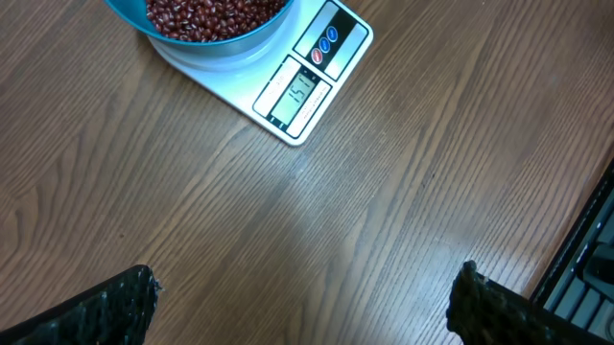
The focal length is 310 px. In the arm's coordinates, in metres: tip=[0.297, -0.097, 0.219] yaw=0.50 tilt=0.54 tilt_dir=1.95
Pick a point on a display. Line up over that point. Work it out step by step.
Display: pixel (295, 96)
Where the gripper would land: (291, 223)
Error right in the picture: about 0.002 m
Error up in the picture: about 0.128 m
Picture right, in the arm's axes = (cos(yaw), sin(yaw)) = (cos(0.50), sin(0.50)) = (0.878, 0.479)
Picture up, in the arm's axes = (-sin(yaw), cos(yaw)) = (-0.479, 0.878)
Move = error right * picture right + error up * picture up = 0.002 * (0.878, 0.479) + 0.128 * (-0.479, 0.878) = (-0.060, 0.113) m
Target = tip + move = (0.297, -0.097) + (-0.060, 0.113) = (0.237, 0.016) m
Length of the move = sqrt((-0.060)^2 + 0.113^2) = 0.128 m
Lined up to begin with (within 0.02 m)? 0.128 >= 0.02, so no
